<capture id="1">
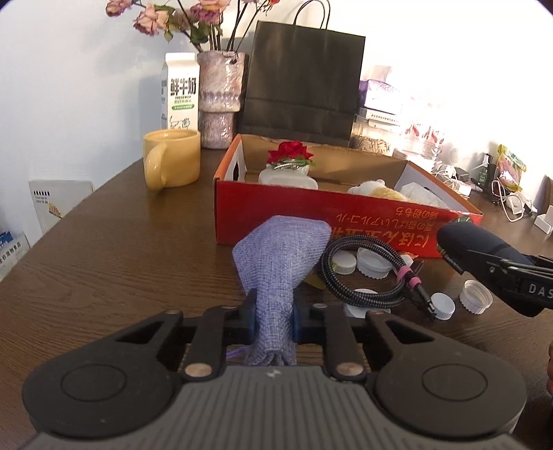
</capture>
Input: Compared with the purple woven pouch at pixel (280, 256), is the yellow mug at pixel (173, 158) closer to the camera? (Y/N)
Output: N
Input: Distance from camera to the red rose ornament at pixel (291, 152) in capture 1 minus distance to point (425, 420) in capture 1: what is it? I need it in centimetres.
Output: It's 29.4 centimeters deeper.
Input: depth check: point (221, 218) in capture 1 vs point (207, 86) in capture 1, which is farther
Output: Point (207, 86) in capture 1 is the more distant one.
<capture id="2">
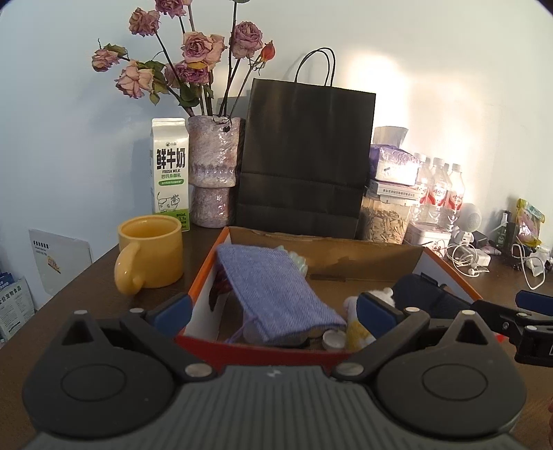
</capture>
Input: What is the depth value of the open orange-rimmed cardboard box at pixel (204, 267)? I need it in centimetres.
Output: 25.9 centimeters from the camera.
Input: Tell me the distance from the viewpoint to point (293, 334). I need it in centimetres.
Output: Close to 19.8 centimeters.
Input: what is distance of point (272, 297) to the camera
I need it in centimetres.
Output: The camera is 23.2 centimeters from point (272, 297).
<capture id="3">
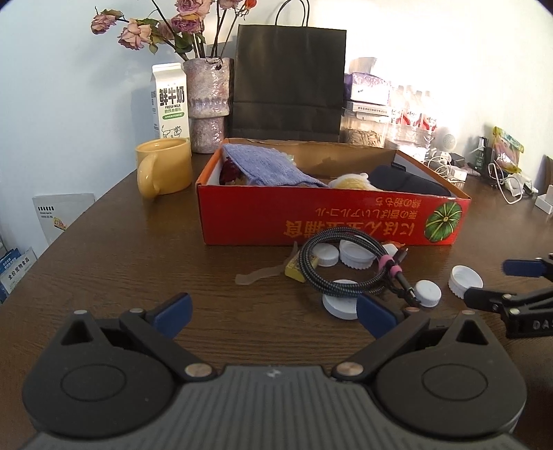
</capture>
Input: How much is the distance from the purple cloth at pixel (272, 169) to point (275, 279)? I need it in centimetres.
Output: That's roughly 13.5 centimeters.
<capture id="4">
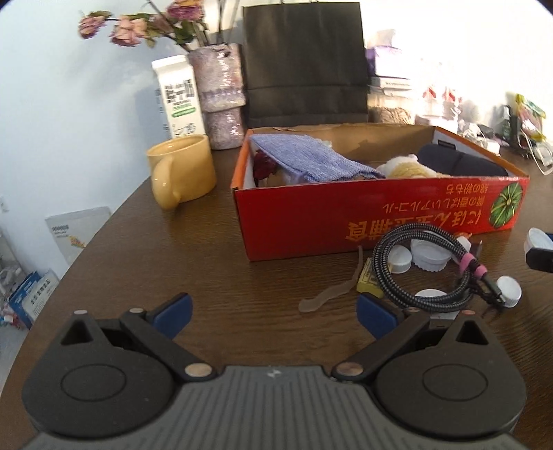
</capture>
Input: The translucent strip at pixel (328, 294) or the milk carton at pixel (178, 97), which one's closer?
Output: the translucent strip
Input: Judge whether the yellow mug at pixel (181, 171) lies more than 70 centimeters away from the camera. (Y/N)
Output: N
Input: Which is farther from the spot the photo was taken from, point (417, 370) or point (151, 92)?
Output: The farther one is point (151, 92).
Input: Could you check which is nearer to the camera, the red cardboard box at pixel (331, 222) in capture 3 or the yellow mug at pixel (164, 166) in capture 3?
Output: It looks like the red cardboard box is nearer.
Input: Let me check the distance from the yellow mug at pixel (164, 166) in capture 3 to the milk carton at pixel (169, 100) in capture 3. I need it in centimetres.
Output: It comes to 23.0 centimeters.
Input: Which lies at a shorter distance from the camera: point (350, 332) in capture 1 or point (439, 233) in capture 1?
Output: Going with point (350, 332) in capture 1.
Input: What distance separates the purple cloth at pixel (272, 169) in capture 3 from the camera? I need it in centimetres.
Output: 30.3 centimeters or so.
